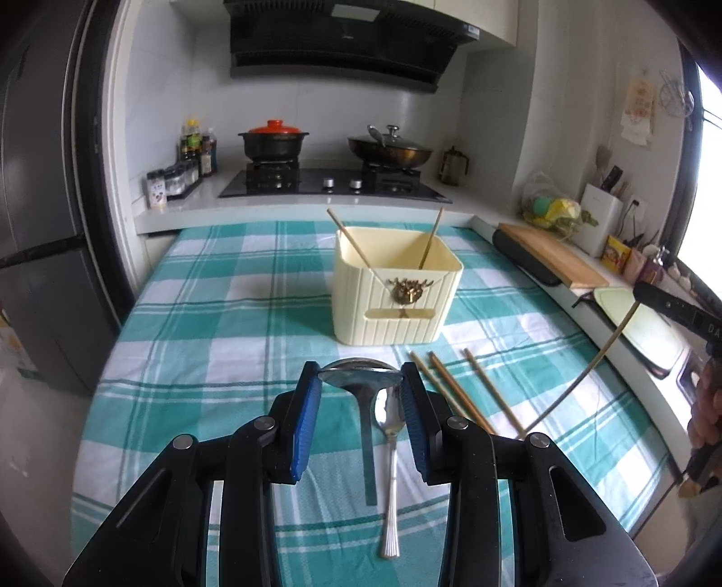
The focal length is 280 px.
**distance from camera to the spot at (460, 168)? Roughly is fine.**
115 cm

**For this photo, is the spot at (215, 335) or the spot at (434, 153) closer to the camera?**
The spot at (215, 335)

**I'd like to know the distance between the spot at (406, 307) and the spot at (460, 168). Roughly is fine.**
109 cm

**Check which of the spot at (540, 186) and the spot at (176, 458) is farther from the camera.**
The spot at (540, 186)

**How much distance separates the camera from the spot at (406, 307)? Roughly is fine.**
35 cm

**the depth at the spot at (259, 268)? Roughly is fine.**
52 cm

